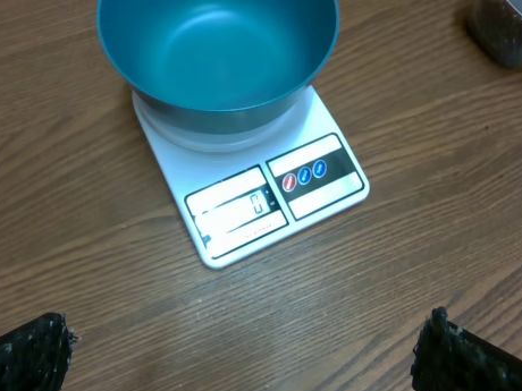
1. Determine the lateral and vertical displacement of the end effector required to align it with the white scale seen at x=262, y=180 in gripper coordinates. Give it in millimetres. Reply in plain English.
You'd move 11 millimeters right and 42 millimeters down.
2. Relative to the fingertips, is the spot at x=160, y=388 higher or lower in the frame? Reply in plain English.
The spot at x=160, y=388 is lower in the frame.
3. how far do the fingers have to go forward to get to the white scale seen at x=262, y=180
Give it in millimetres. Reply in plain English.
207 millimeters along the approach axis.
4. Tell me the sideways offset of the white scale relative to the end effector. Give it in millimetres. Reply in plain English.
My estimate is 11 millimeters right.
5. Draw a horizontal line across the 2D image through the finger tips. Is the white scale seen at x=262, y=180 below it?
No.
